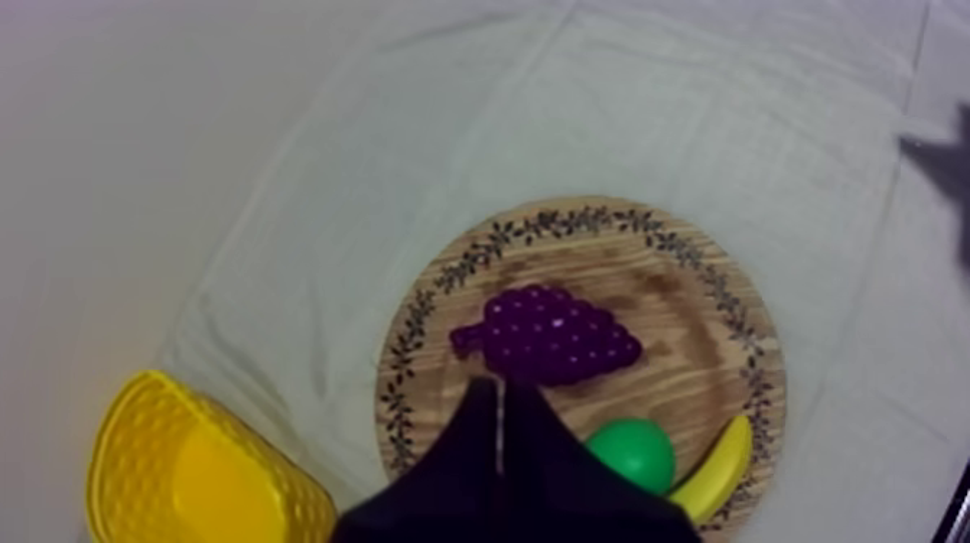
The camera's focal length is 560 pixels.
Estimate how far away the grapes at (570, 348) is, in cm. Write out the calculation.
Actual span ≈ 10.9 cm
Edge pixels: (483, 311), (618, 369)
Span in the image = √((618 - 483)² + (369 - 311)²) = 147 px
Distance = focal length · actual span / span in the image = 560 · 10.9 / 147 = 41.5 cm
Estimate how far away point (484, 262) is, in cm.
46.0
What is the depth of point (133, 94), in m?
0.398
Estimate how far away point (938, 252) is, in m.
0.365
